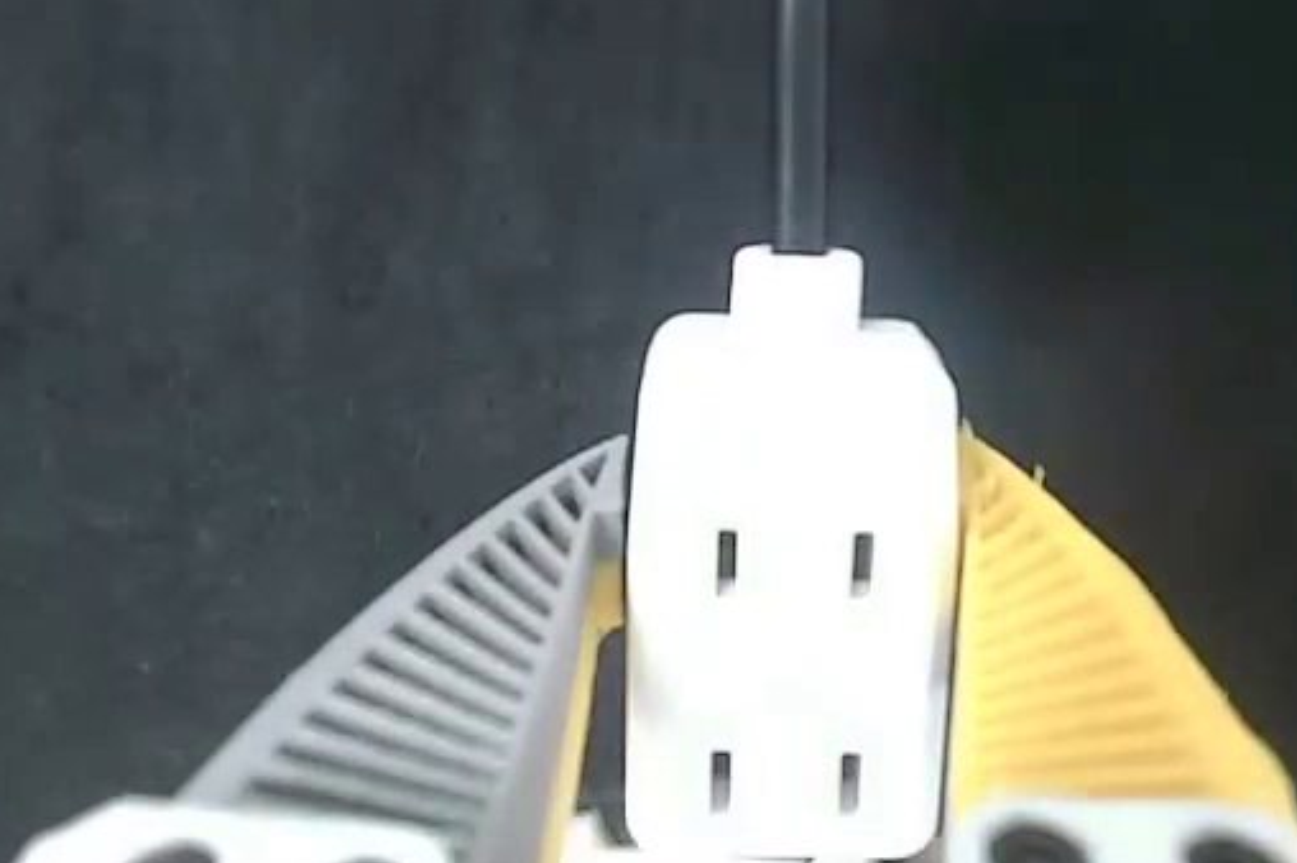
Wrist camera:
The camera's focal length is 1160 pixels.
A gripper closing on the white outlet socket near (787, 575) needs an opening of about 3.4 centimeters.
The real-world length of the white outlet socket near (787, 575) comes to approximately 6.3 centimeters.
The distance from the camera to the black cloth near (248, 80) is 18.7 centimeters.
